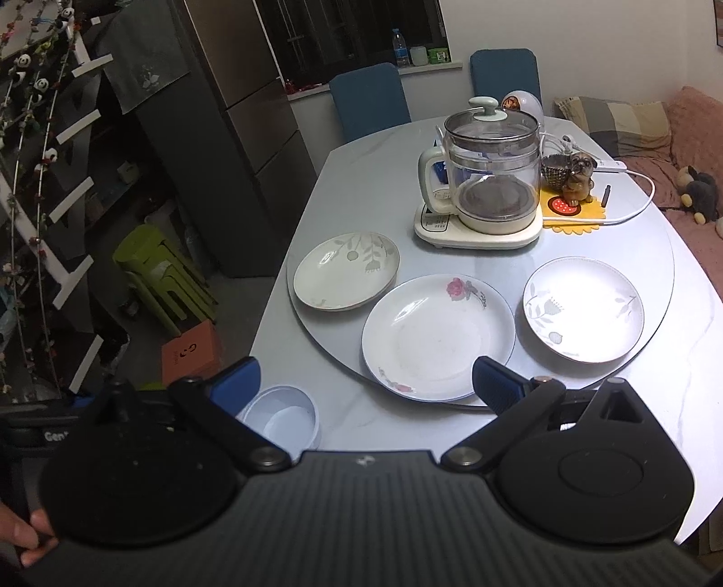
**Question:** Is the 30 cm finger gap too small to fit the smaller plate at column 350, row 267?
**Answer:** No.

**Question:** quick one: does the orange box at column 194, row 353 move right or left to get to the dog figurine at column 578, row 186?
**Answer:** Right.

**Question:** Judging by the photo, is the dog figurine at column 578, row 186 more to the left or more to the right than the smaller plate at column 350, row 267?
**Answer:** Right.

**Question:** The orange box at column 194, row 353 doesn't move, so does the smaller plate at column 350, row 267 have to travel farther from the camera or closer to the camera to get to it?
**Answer:** Farther.

**Question:** i need to know: does the dog figurine at column 578, row 186 go farther from the camera or closer to the camera when it's moved to the orange box at column 194, row 353?
**Answer:** Farther.

**Question:** which way does the orange box at column 194, row 353 move in the image to get to the dog figurine at column 578, row 186, up or down?
**Answer:** Up.

